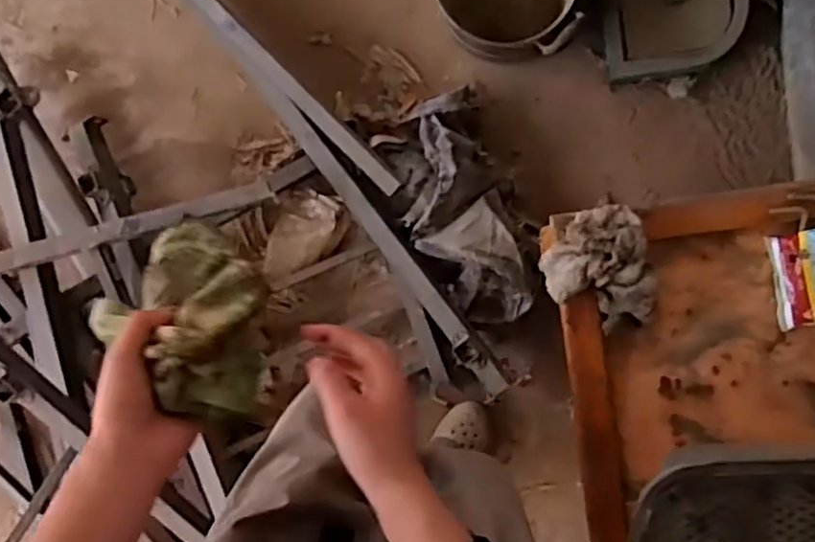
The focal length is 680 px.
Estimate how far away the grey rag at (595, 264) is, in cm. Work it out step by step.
Opposite edges: (607, 202), (607, 330)
Real span ≈ 15.5 cm
Span in the image = 330 - 202 = 128 px
Distance from the camera = focal length * real span / span in the image = 680 * 15.5 / 128 = 82.3 cm
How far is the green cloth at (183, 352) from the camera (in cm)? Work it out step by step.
Opposite edges: (191, 220), (191, 419)
Real span ≈ 13.8 cm
Span in the image = 419 - 220 = 199 px
Distance from the camera = focal length * real span / span in the image = 680 * 13.8 / 199 = 47.2 cm
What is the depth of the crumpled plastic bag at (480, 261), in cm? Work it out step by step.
Opposite edges: (453, 220), (519, 318)
Real span ≈ 21.8 cm
Span in the image = sqrt((519 - 453)^2 + (318 - 220)^2) = 118 px
Distance from the camera = focal length * real span / span in the image = 680 * 21.8 / 118 = 125.6 cm
